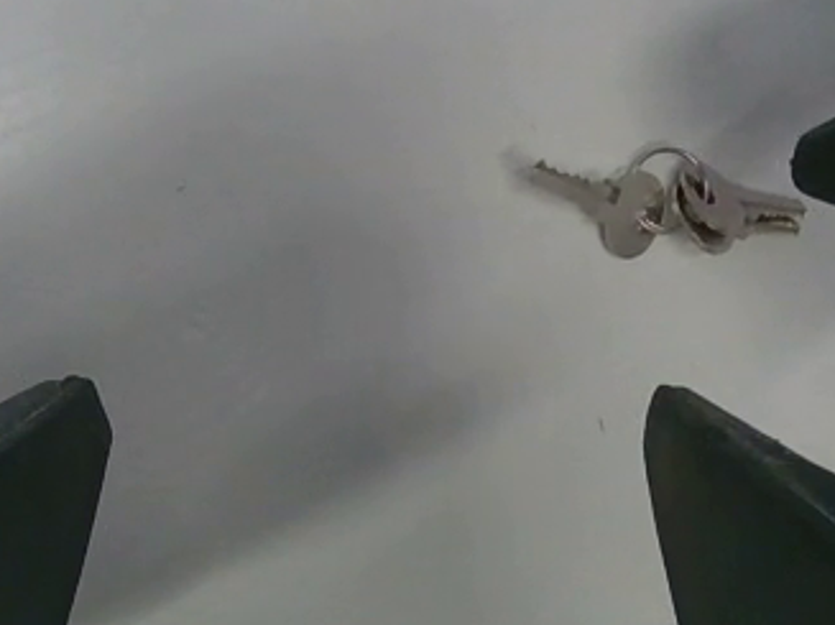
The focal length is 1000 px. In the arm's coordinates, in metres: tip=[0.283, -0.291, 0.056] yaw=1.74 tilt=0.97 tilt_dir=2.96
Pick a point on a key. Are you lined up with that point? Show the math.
Key: at (614, 202)
Spot straight below the gripper: (271, 372)
Gap right in the picture: about 0.077 m
Gap up in the picture: about 0.036 m
Picture right, in the arm's axes = (cos(yaw), sin(yaw)) = (cos(1.74), sin(1.74)) = (-0.168, 0.986)
Picture up, in the arm's axes = (-sin(yaw), cos(yaw)) = (-0.986, -0.168)
Move = gap right * picture right + gap up * picture up = 0.077 * (-0.168, 0.986) + 0.036 * (-0.986, -0.168) = (-0.048, 0.070) m
Target = tip + move = (0.283, -0.291) + (-0.048, 0.070) = (0.235, -0.221) m
Length of the move = sqrt((-0.048)^2 + 0.070^2) = 0.085 m
Lined up (within 0.02 m)? 0.085 >= 0.02, so no
